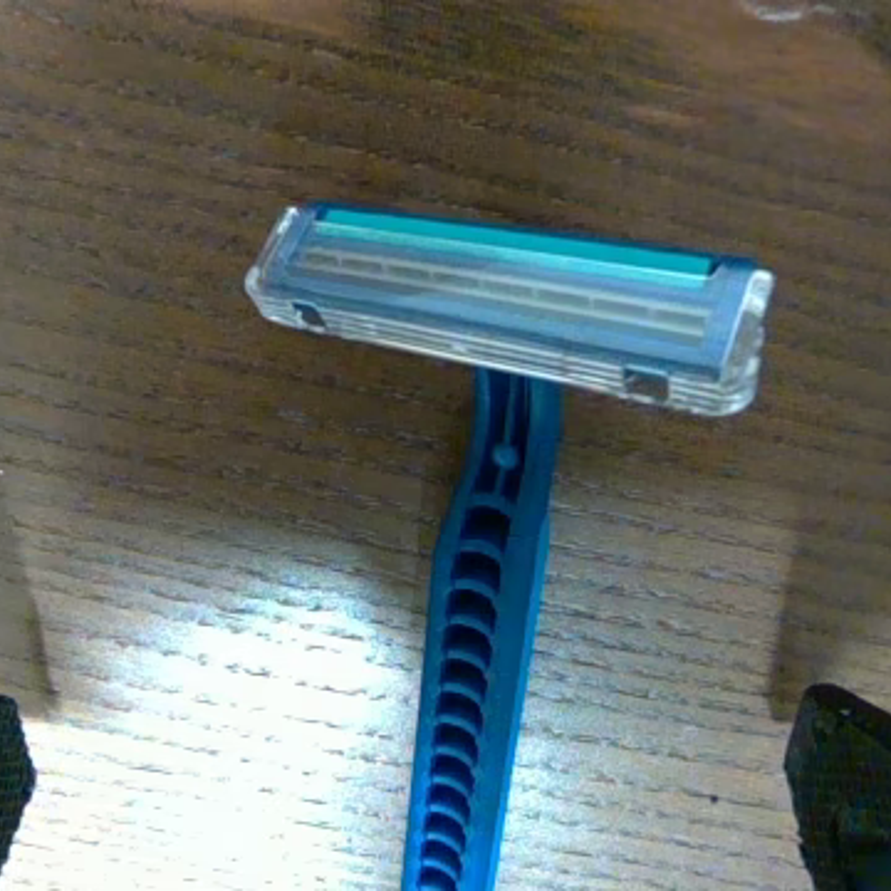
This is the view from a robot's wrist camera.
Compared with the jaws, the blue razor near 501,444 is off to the right.
